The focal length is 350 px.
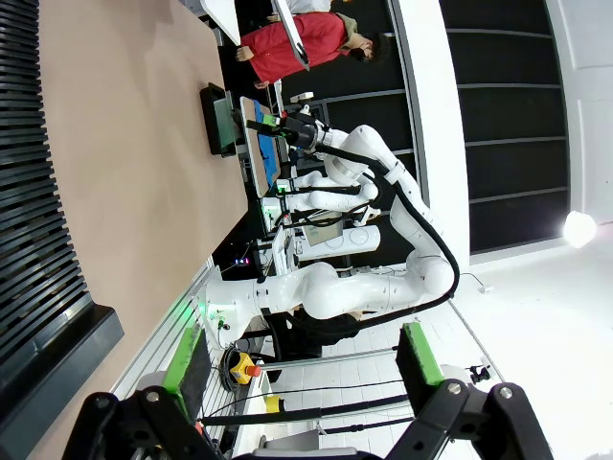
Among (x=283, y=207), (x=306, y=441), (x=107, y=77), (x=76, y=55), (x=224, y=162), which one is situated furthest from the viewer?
(x=283, y=207)

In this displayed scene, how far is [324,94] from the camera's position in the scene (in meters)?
4.623

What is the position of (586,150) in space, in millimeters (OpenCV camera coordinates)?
(4563, -1370, 4205)

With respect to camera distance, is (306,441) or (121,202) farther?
(306,441)

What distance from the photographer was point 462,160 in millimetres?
4687

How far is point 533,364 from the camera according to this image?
2.971m

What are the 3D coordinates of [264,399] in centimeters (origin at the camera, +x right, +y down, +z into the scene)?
(-15.4, 61.2, 119.4)

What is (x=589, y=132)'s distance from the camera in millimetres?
4015

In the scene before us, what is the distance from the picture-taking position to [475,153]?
4.767 m

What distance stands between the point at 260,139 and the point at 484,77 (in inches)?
160.46

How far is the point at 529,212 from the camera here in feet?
16.494

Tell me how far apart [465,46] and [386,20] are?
125.0 cm

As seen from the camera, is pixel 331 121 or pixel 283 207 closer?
pixel 283 207

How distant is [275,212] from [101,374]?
1.888 m

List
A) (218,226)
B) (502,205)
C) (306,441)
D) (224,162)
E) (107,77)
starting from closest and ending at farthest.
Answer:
(107,77)
(218,226)
(224,162)
(306,441)
(502,205)

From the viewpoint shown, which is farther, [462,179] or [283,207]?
[462,179]

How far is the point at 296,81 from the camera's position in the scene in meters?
4.565

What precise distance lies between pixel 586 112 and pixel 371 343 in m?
4.889

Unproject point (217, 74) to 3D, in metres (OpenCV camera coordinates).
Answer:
(-0.265, -0.482, 0.943)

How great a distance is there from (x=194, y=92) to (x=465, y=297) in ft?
15.488

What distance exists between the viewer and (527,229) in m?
5.130

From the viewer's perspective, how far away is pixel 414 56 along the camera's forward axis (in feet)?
13.757

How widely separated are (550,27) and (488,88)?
6.043 ft
